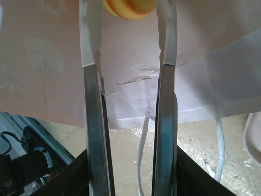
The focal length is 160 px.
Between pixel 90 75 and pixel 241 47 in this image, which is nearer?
pixel 90 75

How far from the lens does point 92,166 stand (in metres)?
0.071

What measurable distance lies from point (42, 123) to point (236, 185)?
1.277 ft

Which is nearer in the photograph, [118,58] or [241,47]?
[241,47]

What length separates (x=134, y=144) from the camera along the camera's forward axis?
0.830 ft

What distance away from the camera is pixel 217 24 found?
173 millimetres

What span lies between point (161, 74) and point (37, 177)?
0.378m

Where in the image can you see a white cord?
[140,154]

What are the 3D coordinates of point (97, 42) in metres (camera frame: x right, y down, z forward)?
(-0.019, -0.032, 0.093)

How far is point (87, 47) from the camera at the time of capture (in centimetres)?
8.7

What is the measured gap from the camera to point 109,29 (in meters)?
0.232

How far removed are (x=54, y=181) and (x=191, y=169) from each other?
5.2 centimetres

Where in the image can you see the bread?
(129, 7)

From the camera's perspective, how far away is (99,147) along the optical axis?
73mm

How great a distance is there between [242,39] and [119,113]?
0.183 meters

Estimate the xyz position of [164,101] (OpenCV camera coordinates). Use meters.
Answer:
(0.017, 0.002, 0.080)

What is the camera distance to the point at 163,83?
8.3cm

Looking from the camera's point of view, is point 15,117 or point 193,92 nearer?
point 193,92

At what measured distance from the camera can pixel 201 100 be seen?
19.2cm
